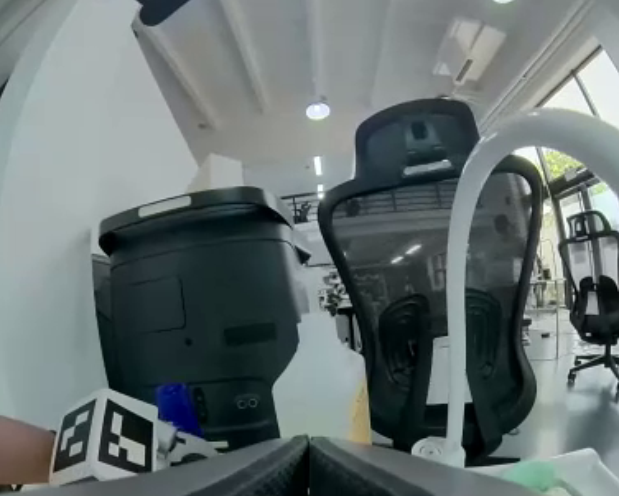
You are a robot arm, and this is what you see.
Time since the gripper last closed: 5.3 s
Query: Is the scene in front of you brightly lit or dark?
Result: The scene is brightly lit, with daylight from the windows and ceiling lamps switched on.
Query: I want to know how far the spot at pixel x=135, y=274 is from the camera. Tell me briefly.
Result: It's roughly 54.9 cm from the lens.
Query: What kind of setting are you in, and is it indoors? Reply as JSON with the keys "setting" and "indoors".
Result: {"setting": "office or workshop", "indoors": true}
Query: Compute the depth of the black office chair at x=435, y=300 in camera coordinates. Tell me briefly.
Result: 54.8 cm from the camera.
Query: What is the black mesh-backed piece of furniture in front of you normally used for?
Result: It is normally used for sitting on, such as at a desk.
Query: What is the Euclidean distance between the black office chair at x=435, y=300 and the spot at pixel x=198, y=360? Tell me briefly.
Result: approx 57.8 cm
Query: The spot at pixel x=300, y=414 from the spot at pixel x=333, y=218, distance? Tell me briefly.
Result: Roughly 48.2 cm.
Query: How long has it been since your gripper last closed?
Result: It has been 5.3 seconds since my gripper last closed.
